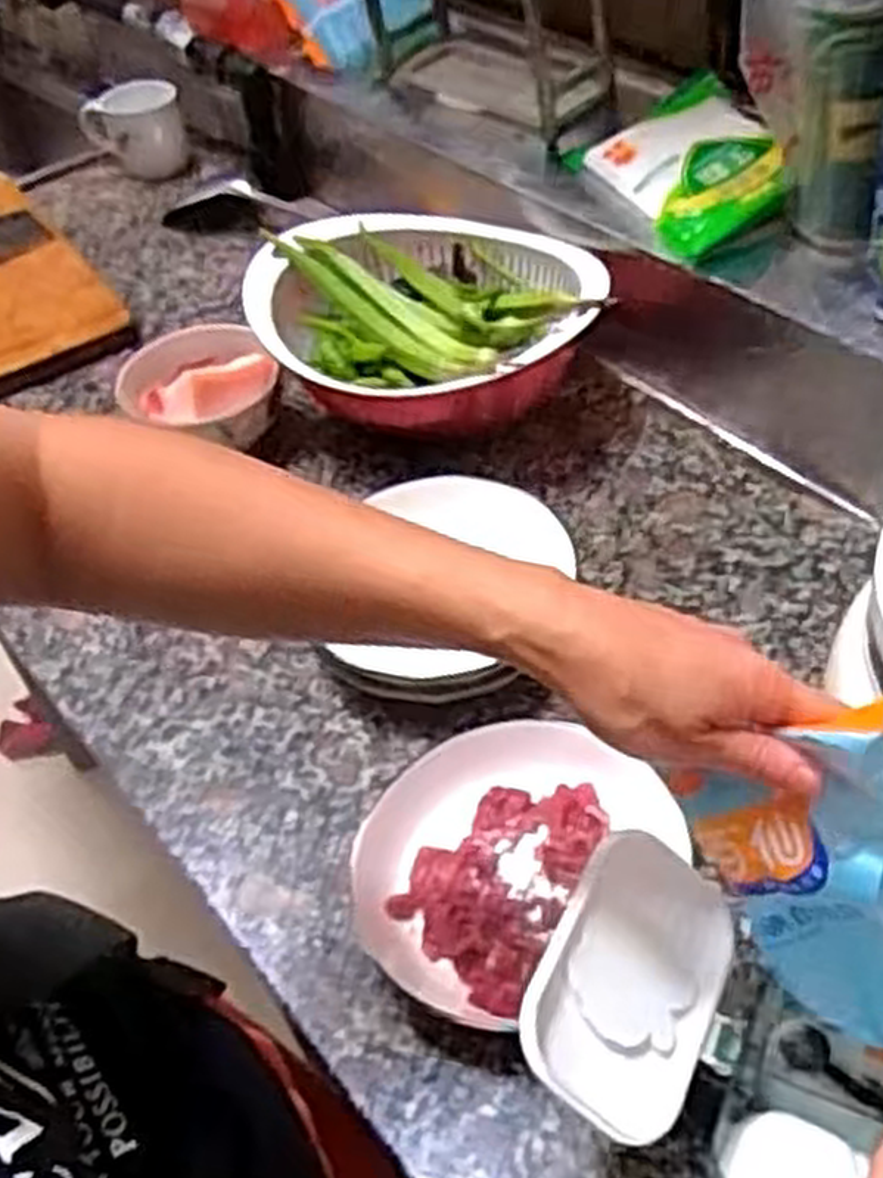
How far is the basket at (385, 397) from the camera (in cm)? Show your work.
Endpoints: (245, 271), (597, 321)
True size ≈ 27.9 cm
Size in the image = √((597 − 245)² + (321 − 271)²) = 356 px
Focal length ≈ 1150 px
Depth = focal length × true size ÷ size in the image = 1150 × 27.9 ÷ 356 = 90.1 cm
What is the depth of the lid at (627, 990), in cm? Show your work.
Endpoints: (695, 869), (571, 1113)
True size ≈ 11.4 cm
Size in the image = √((695 − 571)² + (1113 − 869)²) = 274 px
Depth = focal length × true size ÷ size in the image = 1150 × 11.4 ÷ 274 = 47.8 cm
